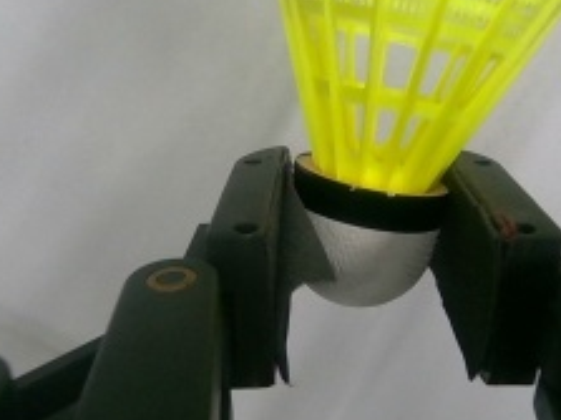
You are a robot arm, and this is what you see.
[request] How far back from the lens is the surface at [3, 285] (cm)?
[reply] 14.1 cm
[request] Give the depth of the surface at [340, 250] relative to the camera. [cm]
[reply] 9.9 cm
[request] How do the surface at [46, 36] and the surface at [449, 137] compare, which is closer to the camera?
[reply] the surface at [449, 137]
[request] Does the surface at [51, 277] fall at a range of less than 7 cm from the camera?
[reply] nope
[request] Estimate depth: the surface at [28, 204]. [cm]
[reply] 14.6 cm
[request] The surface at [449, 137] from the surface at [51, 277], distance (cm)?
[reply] 10.6 cm
